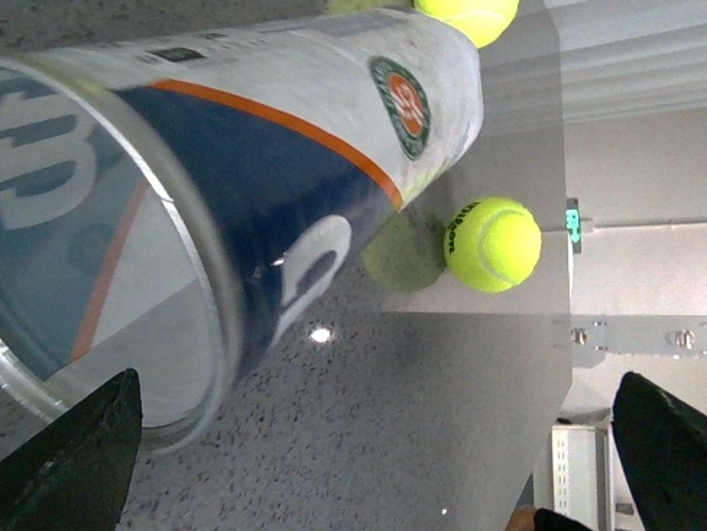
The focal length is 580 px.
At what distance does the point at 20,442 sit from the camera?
0.13 meters

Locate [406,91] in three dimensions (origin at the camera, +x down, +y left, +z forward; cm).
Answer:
(-5.5, -1.7, 18.5)

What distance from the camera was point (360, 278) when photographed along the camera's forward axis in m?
0.30

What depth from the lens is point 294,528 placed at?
0.24m

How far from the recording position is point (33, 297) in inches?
5.13

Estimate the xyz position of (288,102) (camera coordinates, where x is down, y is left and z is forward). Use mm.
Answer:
(-37, 15, 130)

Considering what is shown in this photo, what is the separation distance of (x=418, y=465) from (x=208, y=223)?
316 millimetres

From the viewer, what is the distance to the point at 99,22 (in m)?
0.16

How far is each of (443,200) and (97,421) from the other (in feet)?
1.24

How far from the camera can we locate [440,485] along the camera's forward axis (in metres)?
0.41

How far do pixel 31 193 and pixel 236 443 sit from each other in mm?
115

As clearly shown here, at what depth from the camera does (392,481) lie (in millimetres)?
335

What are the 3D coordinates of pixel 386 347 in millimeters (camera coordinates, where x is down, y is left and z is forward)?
(47, -19, 333)

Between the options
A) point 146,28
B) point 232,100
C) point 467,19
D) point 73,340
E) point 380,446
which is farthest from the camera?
point 467,19

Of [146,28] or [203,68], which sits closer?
[203,68]

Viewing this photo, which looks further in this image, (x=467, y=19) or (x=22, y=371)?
(x=467, y=19)

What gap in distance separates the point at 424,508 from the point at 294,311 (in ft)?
0.99

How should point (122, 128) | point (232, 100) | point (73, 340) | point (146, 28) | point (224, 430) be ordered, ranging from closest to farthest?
point (122, 128) → point (232, 100) → point (73, 340) → point (146, 28) → point (224, 430)

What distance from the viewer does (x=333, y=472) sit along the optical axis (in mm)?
269

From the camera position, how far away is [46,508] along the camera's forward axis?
6.8 cm

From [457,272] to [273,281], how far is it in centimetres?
31.6

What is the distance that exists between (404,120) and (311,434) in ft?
0.47
